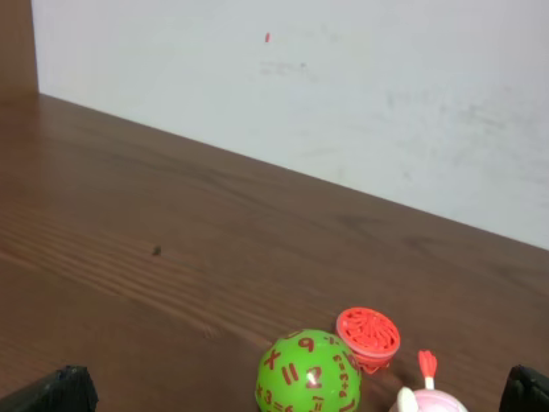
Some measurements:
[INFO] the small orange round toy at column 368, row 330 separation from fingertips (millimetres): 255
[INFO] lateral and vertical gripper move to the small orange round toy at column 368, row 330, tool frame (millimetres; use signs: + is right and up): 62, -143
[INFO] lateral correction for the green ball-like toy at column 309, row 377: right
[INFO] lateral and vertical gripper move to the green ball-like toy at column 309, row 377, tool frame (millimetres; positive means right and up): 11, -103
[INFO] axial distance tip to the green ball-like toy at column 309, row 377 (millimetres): 110
